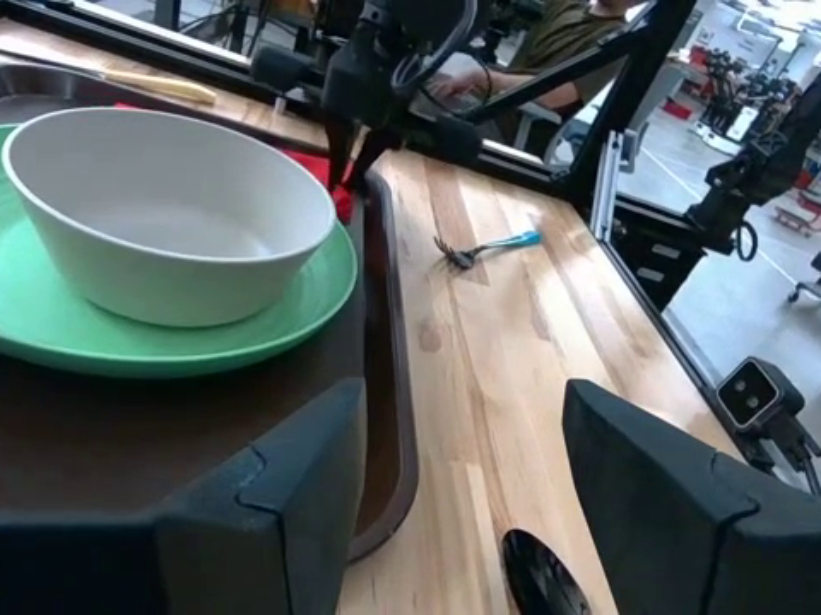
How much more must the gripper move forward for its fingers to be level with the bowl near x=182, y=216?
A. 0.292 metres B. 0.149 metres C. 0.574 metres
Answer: A
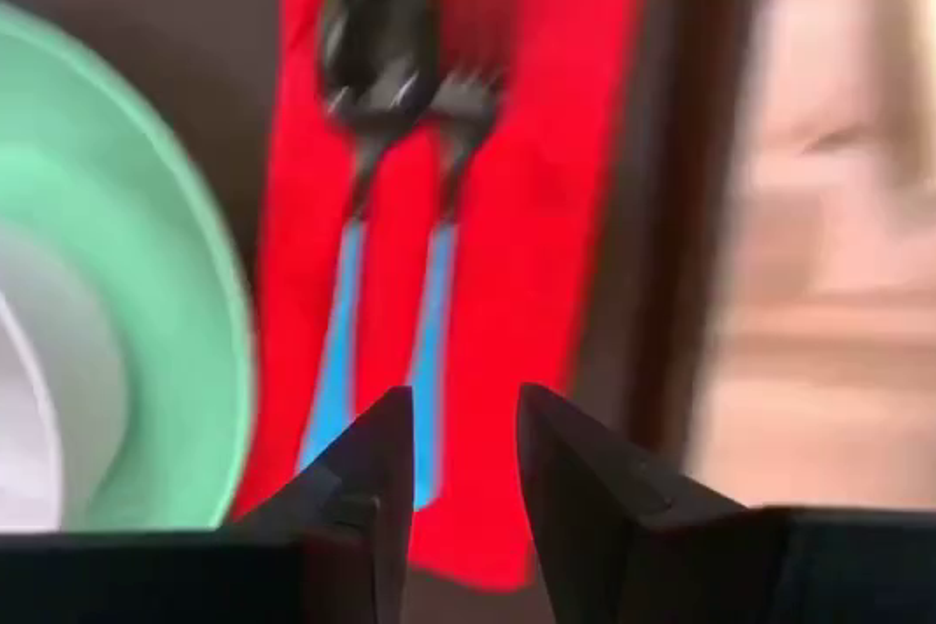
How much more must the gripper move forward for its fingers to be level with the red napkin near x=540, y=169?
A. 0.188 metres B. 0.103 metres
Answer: B
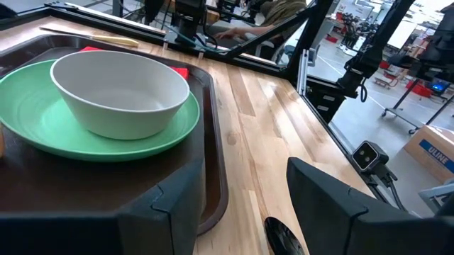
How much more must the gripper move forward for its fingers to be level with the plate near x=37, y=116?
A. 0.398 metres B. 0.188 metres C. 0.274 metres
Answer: B
